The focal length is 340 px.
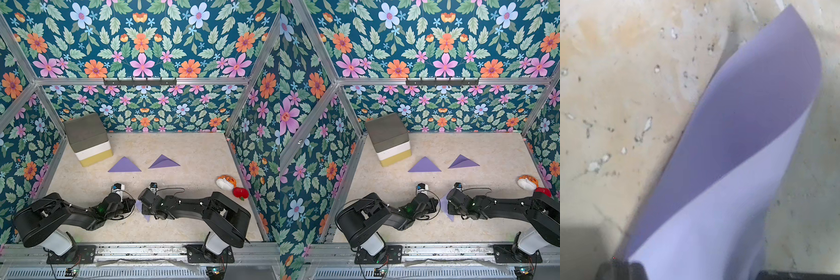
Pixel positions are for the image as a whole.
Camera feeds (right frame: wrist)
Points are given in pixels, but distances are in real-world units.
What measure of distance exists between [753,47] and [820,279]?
0.276 feet

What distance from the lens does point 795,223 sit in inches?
7.27

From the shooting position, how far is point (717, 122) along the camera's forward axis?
12.6cm

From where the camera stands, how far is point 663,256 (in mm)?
103

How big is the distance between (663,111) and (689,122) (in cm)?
1.2

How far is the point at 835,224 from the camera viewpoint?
23.4 centimetres

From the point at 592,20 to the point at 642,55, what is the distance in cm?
2.0

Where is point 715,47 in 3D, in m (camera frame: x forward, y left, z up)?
(0.134, -0.005, 0.034)

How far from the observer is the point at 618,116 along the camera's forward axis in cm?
9.4

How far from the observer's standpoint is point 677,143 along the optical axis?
0.11 meters

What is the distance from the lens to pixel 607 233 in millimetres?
90

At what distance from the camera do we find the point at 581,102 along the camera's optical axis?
0.276ft

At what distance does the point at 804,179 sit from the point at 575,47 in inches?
5.88

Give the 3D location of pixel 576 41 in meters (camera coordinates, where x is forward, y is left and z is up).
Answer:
(0.083, 0.033, 0.024)

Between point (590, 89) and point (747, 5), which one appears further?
point (747, 5)

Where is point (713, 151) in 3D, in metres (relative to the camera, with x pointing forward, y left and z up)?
(0.122, -0.003, -0.003)

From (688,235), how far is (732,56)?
0.07 m

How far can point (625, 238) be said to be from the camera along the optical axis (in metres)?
0.10
